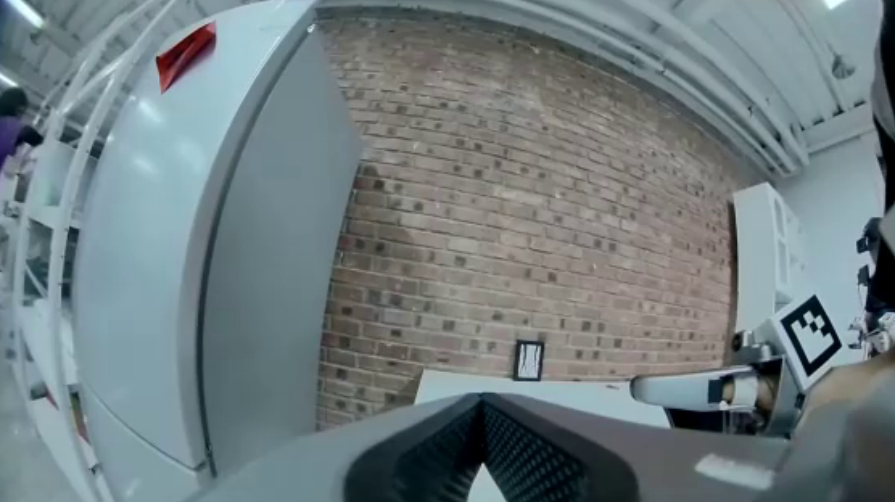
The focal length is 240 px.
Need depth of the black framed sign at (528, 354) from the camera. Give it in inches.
The depth is 33.8 inches.
